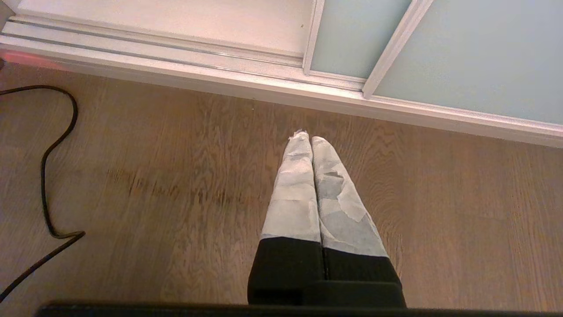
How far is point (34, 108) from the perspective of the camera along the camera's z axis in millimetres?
746

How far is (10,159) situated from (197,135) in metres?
0.46

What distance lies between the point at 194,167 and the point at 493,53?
2.291 feet

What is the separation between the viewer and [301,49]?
75.7 cm

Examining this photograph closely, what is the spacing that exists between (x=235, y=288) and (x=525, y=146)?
91.0cm

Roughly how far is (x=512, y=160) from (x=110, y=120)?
1.13 m

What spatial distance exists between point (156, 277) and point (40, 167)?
0.41 meters

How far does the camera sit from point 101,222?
0.68 meters

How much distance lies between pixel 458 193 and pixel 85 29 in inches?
42.96

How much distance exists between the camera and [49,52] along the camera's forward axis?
2.374 ft

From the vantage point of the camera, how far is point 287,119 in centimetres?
79.4

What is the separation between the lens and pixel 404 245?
2.346 ft

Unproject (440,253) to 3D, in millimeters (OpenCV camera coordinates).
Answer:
(399, 240, 714)

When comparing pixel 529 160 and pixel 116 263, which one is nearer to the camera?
pixel 116 263

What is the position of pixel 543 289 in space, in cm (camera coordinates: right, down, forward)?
(65.3, 32.5, 70.3)

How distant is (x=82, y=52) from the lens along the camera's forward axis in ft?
2.37

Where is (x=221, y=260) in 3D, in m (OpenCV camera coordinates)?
(-0.147, 0.242, 0.674)

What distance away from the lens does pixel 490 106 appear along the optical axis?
701mm

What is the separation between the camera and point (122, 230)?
0.68 metres

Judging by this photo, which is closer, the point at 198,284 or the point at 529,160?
the point at 198,284
